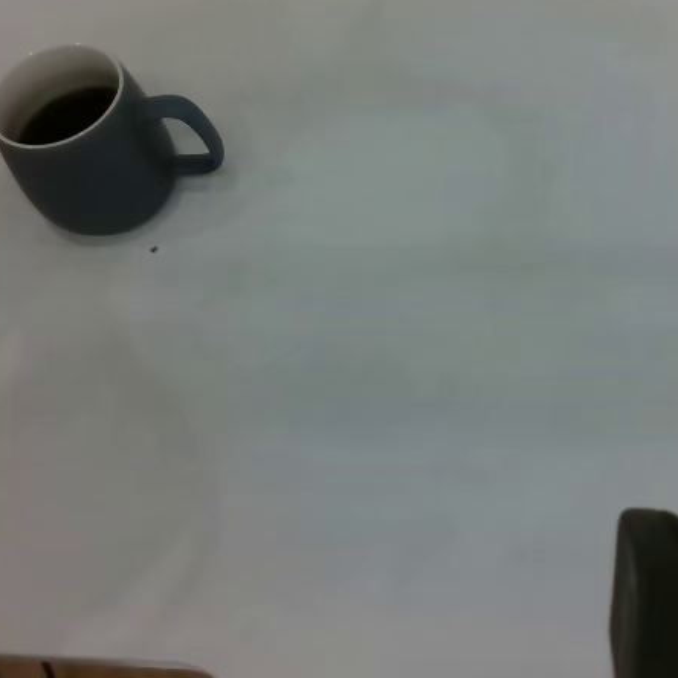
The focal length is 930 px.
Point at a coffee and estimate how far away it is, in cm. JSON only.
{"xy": [75, 112], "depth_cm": 59.5}
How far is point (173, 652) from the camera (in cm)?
46.7
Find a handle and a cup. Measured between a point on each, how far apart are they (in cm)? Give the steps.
Handle: pixel (164, 106), depth ≈ 56.1 cm
Cup: pixel (98, 180), depth ≈ 55.3 cm
Gap across the image ≈ 5.9 cm
Depth gap = 56.1 - 55.3 = 0.8 cm
Straight-line distance = √(gap across the image² + depth gap²) = √(5.9² + 0.8²) = 6.0 cm
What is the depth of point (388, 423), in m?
0.52
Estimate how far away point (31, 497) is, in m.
0.51
